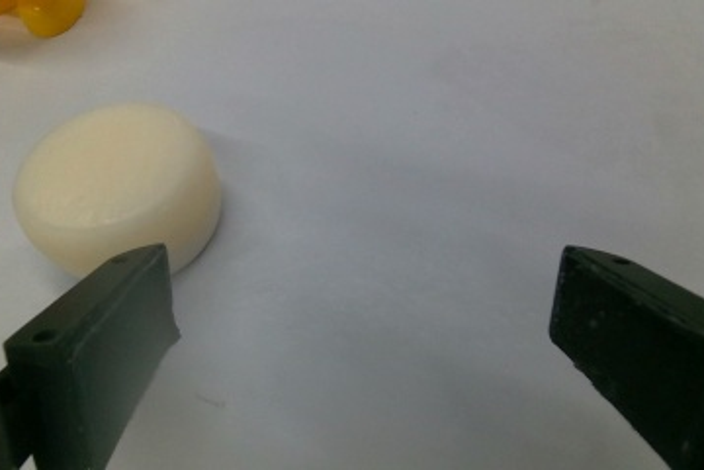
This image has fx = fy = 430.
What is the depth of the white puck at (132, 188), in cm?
13.9
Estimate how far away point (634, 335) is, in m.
0.07
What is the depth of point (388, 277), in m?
0.15
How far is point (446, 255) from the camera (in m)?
0.15
